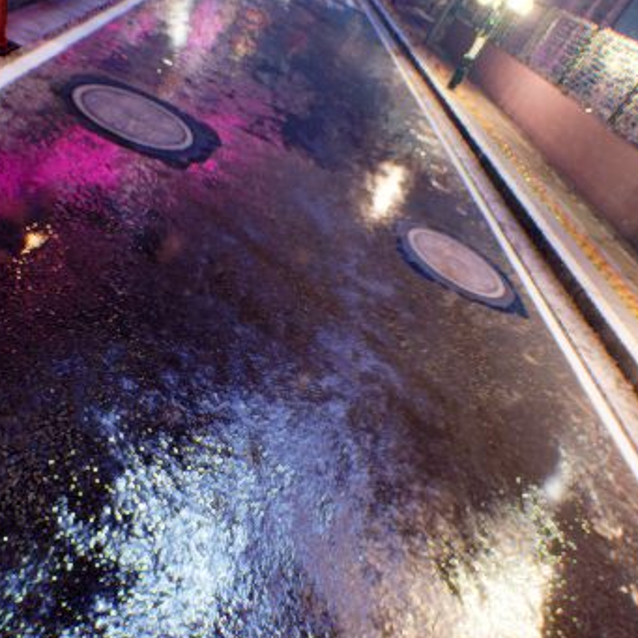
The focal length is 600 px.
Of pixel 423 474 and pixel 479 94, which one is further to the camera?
pixel 479 94

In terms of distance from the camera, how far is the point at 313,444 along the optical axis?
2.95 metres

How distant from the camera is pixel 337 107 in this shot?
8658mm

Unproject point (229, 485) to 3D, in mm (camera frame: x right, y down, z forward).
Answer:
(-388, 701, 2483)

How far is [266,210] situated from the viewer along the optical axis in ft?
15.7

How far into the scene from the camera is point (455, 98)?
1336 centimetres

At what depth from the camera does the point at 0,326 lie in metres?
2.50

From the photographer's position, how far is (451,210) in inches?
287

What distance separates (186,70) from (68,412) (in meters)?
5.41

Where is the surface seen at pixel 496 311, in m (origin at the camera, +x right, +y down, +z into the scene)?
(1.52, -0.06, 5.48)

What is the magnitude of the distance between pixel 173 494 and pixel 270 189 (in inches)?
133

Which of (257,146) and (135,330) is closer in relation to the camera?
(135,330)

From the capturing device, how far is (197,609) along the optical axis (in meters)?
2.01

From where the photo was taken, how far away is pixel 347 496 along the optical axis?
110 inches

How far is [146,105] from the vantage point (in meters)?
5.29

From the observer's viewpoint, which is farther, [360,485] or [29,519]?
[360,485]

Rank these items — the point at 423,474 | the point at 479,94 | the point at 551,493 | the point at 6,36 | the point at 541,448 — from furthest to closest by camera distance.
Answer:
1. the point at 479,94
2. the point at 6,36
3. the point at 541,448
4. the point at 551,493
5. the point at 423,474

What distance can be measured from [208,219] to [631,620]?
3.35 metres

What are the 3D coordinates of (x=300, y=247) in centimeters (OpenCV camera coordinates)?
(-17, -54, 456)

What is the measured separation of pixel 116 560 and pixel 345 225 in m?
3.85

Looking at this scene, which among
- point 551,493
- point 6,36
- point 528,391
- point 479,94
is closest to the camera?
point 551,493

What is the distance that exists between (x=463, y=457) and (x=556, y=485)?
2.24 ft

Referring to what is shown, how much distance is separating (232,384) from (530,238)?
5.76 metres
